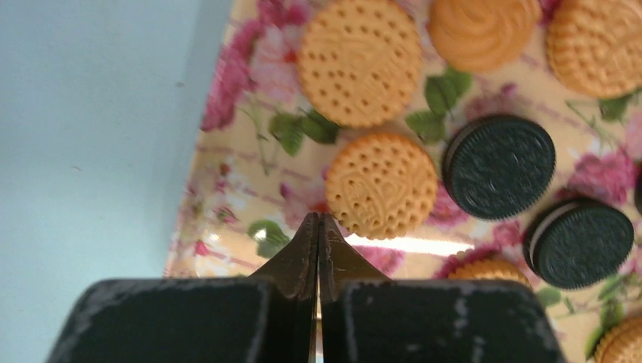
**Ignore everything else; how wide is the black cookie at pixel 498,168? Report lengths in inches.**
1.8 in, roughly.

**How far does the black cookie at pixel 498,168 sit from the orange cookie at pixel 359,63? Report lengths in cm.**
They're about 7.2 cm apart.

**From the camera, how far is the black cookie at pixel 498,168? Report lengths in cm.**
That's 13.5 cm.

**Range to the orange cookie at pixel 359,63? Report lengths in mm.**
Estimated at 122 mm.

